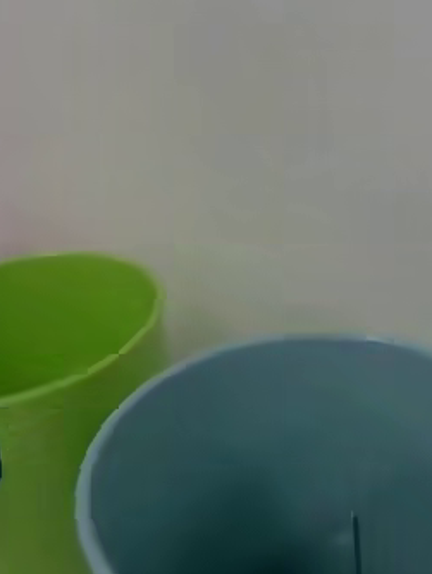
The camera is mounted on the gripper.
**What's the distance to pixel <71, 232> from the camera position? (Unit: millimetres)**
The camera is 539 mm from pixel <71, 232>.

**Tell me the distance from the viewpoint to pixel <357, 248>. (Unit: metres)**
Looks like 0.376 m.

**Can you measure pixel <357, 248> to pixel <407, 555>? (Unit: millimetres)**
It's about 161 mm.

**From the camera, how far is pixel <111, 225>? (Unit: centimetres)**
Around 50.5 cm.

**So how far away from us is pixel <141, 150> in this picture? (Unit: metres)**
0.453 m from the camera.

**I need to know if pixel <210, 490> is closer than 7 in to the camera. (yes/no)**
no

